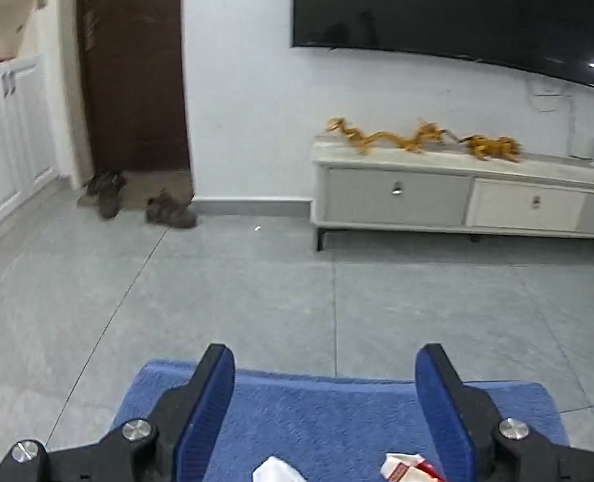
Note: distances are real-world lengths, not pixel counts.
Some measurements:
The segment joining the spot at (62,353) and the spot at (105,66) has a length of 6.2 ft.
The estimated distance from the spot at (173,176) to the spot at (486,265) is 6.2 ft.
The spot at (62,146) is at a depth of 7.5 ft.
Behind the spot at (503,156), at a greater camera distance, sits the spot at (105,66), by 2.1 ft.
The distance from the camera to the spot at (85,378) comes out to 3.6 ft.
